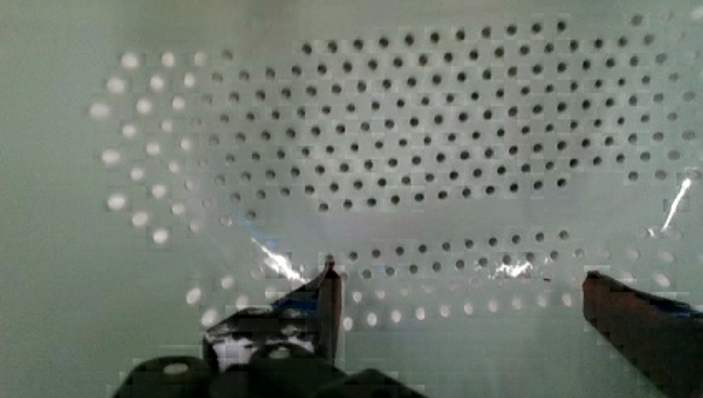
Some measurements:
Where along the depth axis is the strainer seen at (415, 125), counting from the camera in cm? Use a full sentence.
The distance between the lens and the strainer seen at (415, 125) is 18.9 cm.
Give the depth of the spot at (350, 246) relative to the camera. Report lengths in cm. Use a full sentence.
The spot at (350, 246) has a depth from the camera of 19.0 cm.
What's the as-the-crow-flies distance from the spot at (466, 155) to the strainer seen at (415, 125) in cm? Use a full sentence.
Taking depth into account, the spot at (466, 155) and the strainer seen at (415, 125) are 2.2 cm apart.
How far is the spot at (350, 246) away from the spot at (677, 52) in cm? Use a full sentence.
From the spot at (350, 246) to the spot at (677, 52) it is 13.8 cm.
Estimate how far from the lens the spot at (677, 52) is. Report lengths in cm. Use a full sentence.
The camera depth at the spot at (677, 52) is 18.6 cm.
So how far away from us is the spot at (649, 143) in this picture in cm? Use a full sentence.
From the look of it, the spot at (649, 143) is 18.8 cm from the camera.
What distance separates the spot at (118, 37) from the camera in cm? Use a full sentence.
The distance between the lens and the spot at (118, 37) is 18.6 cm.
